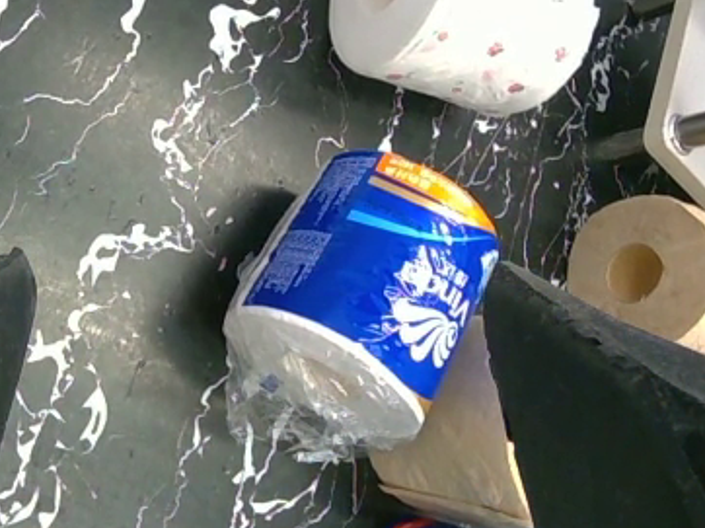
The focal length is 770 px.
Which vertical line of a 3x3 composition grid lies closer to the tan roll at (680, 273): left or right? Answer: right
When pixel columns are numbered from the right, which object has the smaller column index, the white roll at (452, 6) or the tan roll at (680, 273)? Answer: the tan roll
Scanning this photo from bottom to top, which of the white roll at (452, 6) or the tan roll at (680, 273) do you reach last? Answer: the white roll
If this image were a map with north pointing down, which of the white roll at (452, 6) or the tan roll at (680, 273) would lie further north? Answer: the tan roll
